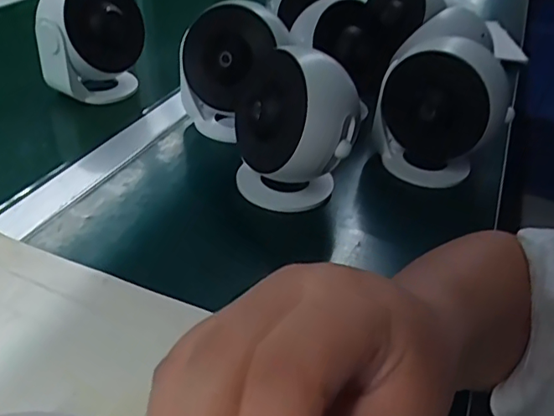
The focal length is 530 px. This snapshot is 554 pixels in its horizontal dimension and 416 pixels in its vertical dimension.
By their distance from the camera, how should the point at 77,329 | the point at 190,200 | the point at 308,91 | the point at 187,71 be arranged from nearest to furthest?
the point at 77,329 → the point at 308,91 → the point at 190,200 → the point at 187,71

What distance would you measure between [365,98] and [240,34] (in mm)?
186

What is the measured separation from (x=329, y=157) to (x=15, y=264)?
259 millimetres

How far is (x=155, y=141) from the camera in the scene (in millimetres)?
569

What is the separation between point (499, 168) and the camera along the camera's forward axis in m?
0.547

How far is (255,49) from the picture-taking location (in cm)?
53.9

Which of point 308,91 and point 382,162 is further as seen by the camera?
point 382,162

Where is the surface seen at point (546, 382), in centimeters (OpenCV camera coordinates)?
(13.3, 8.6, 26.3)

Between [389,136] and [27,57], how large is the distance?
416mm

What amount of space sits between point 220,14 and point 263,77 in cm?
13.2

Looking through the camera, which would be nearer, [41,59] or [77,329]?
[77,329]

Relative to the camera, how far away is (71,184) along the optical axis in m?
0.693

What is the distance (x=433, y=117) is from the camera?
543 mm

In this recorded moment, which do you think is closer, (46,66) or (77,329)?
(77,329)

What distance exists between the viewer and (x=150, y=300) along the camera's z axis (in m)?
0.383

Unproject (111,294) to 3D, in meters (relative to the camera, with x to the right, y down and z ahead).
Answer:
(-0.119, 0.062, 0.383)

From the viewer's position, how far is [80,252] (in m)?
0.417

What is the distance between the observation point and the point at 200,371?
0.415 feet

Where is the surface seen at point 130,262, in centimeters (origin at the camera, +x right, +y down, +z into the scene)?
(-11.4, 4.2, 41.7)

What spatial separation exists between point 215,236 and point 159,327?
135mm

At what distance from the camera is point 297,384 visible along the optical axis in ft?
0.381

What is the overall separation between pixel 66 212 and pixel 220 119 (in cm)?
21.0

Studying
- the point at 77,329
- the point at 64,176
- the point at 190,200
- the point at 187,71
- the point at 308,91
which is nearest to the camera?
the point at 77,329
